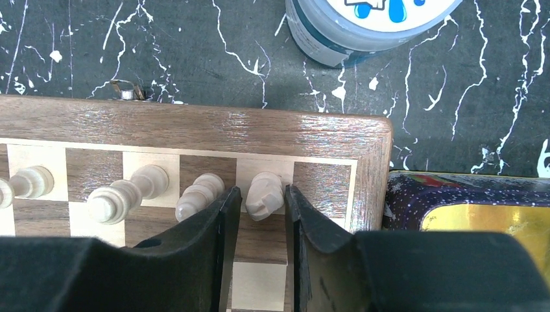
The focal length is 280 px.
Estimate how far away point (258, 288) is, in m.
0.162
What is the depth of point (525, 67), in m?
0.167
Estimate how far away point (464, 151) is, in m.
0.175
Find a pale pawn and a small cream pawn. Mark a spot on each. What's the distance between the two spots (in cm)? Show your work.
Pale pawn: at (113, 199), depth ≈ 10.6 cm
Small cream pawn: at (29, 184), depth ≈ 13.9 cm
Gap across the image ≈ 6.2 cm
Depth gap = 13.9 - 10.6 = 3.3 cm
Total distance = √(gap across the image² + depth gap²) = √(6.2² + 3.3²) = 7.0 cm
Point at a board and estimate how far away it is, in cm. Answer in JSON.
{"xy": [92, 139], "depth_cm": 14.8}
